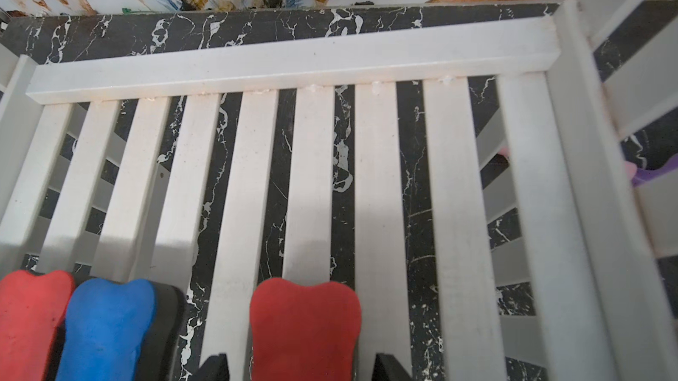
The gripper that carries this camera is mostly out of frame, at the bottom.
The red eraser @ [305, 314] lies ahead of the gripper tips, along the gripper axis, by 0.008 metres.
